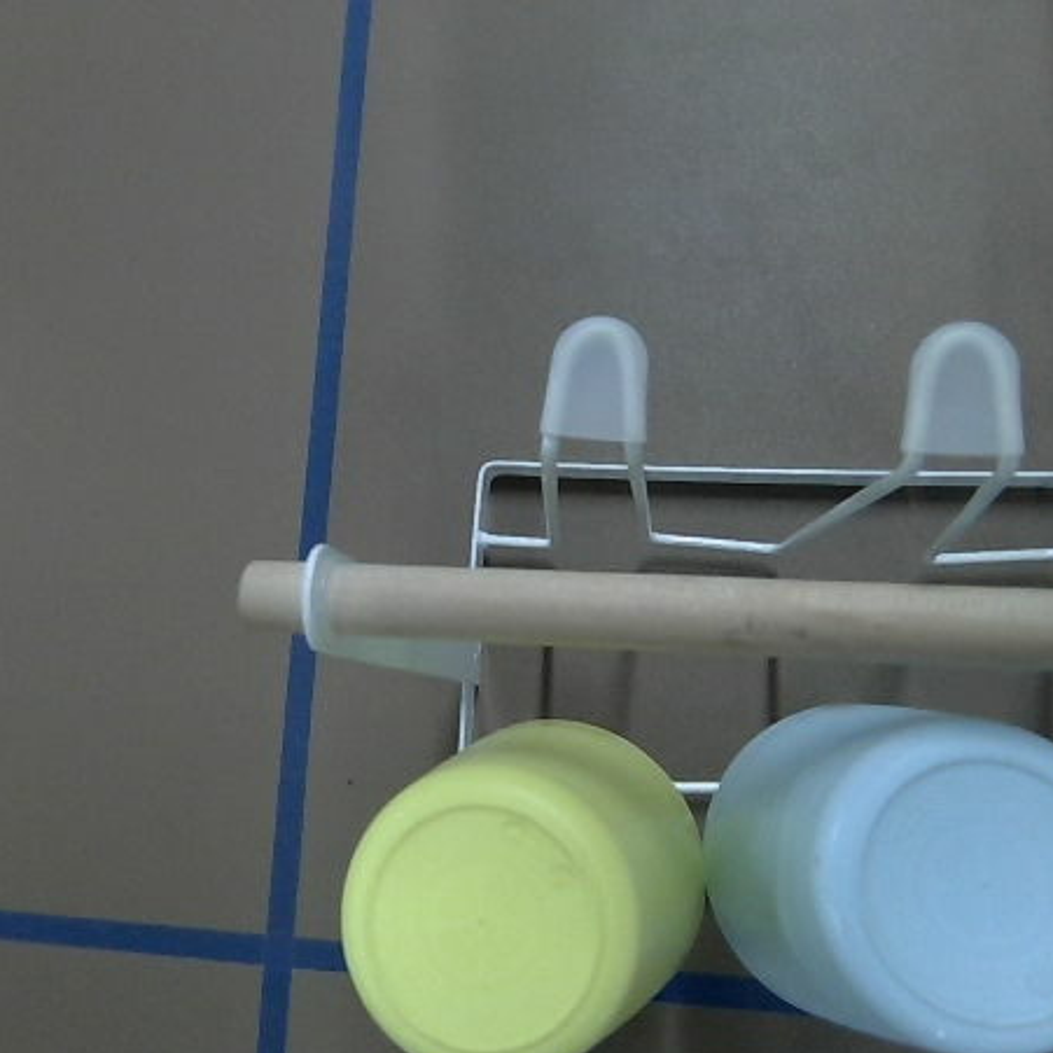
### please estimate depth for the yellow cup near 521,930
19.5 centimetres

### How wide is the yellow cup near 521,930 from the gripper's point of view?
5.7 centimetres

